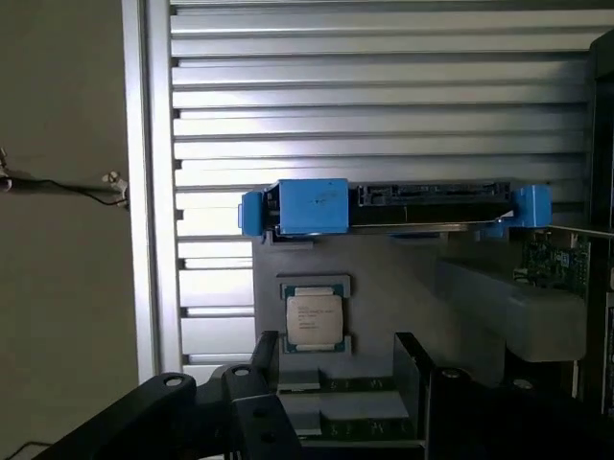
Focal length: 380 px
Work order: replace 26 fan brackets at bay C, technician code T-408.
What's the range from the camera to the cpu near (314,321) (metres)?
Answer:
0.278 metres
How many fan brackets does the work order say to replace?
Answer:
26 fan brackets
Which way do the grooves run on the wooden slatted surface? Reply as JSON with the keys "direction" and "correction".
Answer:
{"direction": "horizontal, from left to right", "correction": "the slatted surface looks like metal, not wood"}
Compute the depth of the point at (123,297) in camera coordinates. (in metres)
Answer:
1.131 metres
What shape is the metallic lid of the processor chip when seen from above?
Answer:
It is roughly square with slightly rounded corners.
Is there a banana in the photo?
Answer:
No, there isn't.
